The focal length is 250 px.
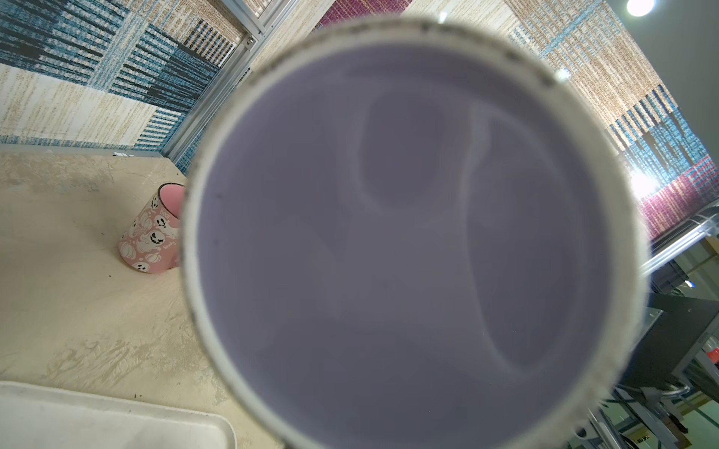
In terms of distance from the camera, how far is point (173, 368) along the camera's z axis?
34.6 centimetres

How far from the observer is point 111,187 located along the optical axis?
1.509ft

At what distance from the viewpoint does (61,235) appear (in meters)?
0.346

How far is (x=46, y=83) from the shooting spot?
0.381m

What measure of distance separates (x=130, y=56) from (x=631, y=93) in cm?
101.8

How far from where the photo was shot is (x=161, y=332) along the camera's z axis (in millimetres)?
364

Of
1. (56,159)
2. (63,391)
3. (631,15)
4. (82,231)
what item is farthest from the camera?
(631,15)

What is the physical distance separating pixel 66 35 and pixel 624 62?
102.1 centimetres

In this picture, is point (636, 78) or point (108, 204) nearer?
point (108, 204)

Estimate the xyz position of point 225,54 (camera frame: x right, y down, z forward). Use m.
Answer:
(-0.287, -0.365, 0.605)

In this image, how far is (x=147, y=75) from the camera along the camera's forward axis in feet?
1.625

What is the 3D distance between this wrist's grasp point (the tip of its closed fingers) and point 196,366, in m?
0.385

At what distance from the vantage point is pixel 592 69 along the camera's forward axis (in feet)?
1.813

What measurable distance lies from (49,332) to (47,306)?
1.21 inches

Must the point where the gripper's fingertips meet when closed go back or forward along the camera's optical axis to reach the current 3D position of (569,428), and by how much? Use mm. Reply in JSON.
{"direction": "back", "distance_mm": 40}

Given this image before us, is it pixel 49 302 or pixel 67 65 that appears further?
pixel 67 65

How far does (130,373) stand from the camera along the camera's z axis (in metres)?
0.307

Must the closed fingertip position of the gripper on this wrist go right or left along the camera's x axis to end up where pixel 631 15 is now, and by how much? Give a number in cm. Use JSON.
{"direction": "right", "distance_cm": 60.1}

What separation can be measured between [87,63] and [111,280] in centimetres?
32.8

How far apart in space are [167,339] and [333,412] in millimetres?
409

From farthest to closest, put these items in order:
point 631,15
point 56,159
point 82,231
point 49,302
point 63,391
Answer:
point 631,15, point 56,159, point 82,231, point 49,302, point 63,391

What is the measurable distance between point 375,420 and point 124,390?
0.374 m

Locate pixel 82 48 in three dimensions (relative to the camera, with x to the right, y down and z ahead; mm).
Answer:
(-403, -241, 384)

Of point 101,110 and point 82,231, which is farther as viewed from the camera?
point 101,110

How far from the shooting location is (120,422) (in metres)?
0.270

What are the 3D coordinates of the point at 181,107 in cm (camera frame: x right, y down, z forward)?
(-40.5, -25.1, 62.2)

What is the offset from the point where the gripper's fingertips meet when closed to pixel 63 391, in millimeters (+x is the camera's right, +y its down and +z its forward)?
(-275, 111, 152)
